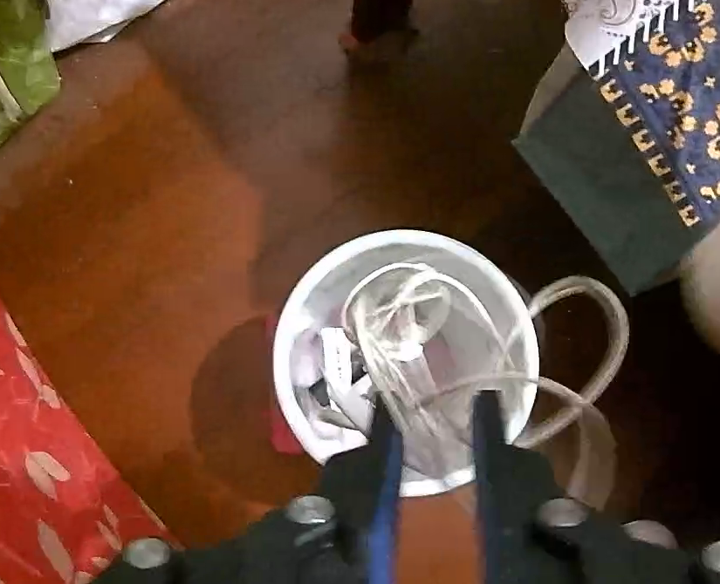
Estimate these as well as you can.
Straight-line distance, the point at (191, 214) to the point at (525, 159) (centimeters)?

39

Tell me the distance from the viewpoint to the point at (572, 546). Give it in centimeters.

7

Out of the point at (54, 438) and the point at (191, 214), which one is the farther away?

point at (191, 214)

